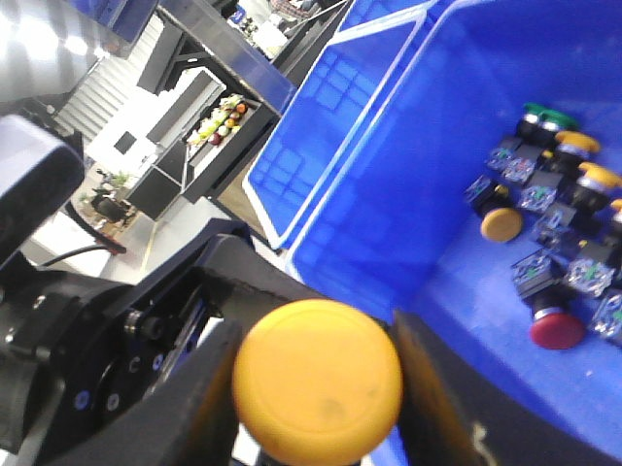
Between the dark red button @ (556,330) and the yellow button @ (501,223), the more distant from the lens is the yellow button.
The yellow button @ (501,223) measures 1.5 inches across.
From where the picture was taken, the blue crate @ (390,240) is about 21.1 inches away.
